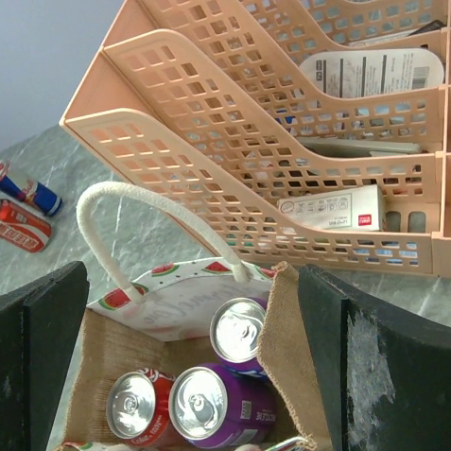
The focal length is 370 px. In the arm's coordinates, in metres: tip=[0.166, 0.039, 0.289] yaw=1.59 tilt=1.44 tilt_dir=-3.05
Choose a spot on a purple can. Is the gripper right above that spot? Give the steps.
Purple can: at (221, 408)
Going straight down, the gripper lands at: (343, 372)
Offset right in the picture ≈ -0.075 m
Offset up in the picture ≈ -0.038 m
Picture right, in the arm's axes = (cos(yaw), sin(yaw)) = (cos(1.59), sin(1.59)) = (-0.019, 1.000)
Picture up, in the arm's axes = (-sin(yaw), cos(yaw)) = (-1.000, -0.019)
Move = offset right × picture right + offset up × picture up = -0.075 × (-0.019, 1.000) + (-0.038) × (-1.000, -0.019) = (0.039, -0.074) m
New position = tip + move = (0.166, 0.039) + (0.039, -0.074) = (0.205, -0.035) m
Length of the move = √(0.039² + (-0.074)²) = 0.084 m
Lined up (within 0.02 m)? 0.084 ≥ 0.02, so no
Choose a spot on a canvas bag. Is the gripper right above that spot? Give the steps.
Canvas bag: at (116, 350)
Going straight down, the gripper lands at: (343, 372)
Offset right in the picture ≈ -0.194 m
Offset up in the picture ≈ 0.020 m
Picture right, in the arm's axes = (cos(yaw), sin(yaw)) = (cos(1.59), sin(1.59)) = (-0.019, 1.000)
Picture up, in the arm's axes = (-sin(yaw), cos(yaw)) = (-1.000, -0.019)
Move = offset right × picture right + offset up × picture up = -0.194 × (-0.019, 1.000) + 0.020 × (-1.000, -0.019) = (-0.016, -0.194) m
New position = tip + move = (0.166, 0.039) + (-0.016, -0.194) = (0.150, -0.155) m
Length of the move = √((-0.016)² + (-0.194)²) = 0.195 m
Lined up (within 0.02 m)? 0.195 ≥ 0.02, so no
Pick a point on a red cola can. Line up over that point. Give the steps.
Red cola can: at (137, 401)
Going straight down, the gripper lands at: (343, 372)
Offset right in the picture ≈ -0.157 m
Offset up in the picture ≈ -0.028 m
Picture right, in the arm's axes = (cos(yaw), sin(yaw)) = (cos(1.59), sin(1.59)) = (-0.019, 1.000)
Picture up, in the arm's axes = (-sin(yaw), cos(yaw)) = (-1.000, -0.019)
Move = offset right × picture right + offset up × picture up = -0.157 × (-0.019, 1.000) + (-0.028) × (-1.000, -0.019) = (0.031, -0.156) m
New position = tip + move = (0.166, 0.039) + (0.031, -0.156) = (0.197, -0.117) m
Length of the move = √(0.031² + (-0.156)²) = 0.159 m
Lined up before moving (within 0.02 m)? 0.159 ≥ 0.02, so no
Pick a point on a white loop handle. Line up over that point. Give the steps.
White loop handle: at (112, 188)
Going straight down, the gripper lands at: (343, 372)
Offset right in the picture ≈ -0.087 m
Offset up in the picture ≈ 0.089 m
Picture right, in the arm's axes = (cos(yaw), sin(yaw)) = (cos(1.59), sin(1.59)) = (-0.019, 1.000)
Picture up, in the arm's axes = (-sin(yaw), cos(yaw)) = (-1.000, -0.019)
Move = offset right × picture right + offset up × picture up = -0.087 × (-0.019, 1.000) + 0.089 × (-1.000, -0.019) = (-0.087, -0.089) m
New position = tip + move = (0.166, 0.039) + (-0.087, -0.089) = (0.079, -0.050) m
Length of the move = √((-0.087)² + (-0.089)²) = 0.124 m
Lined up before moving (within 0.02 m)? 0.124 ≥ 0.02, so no
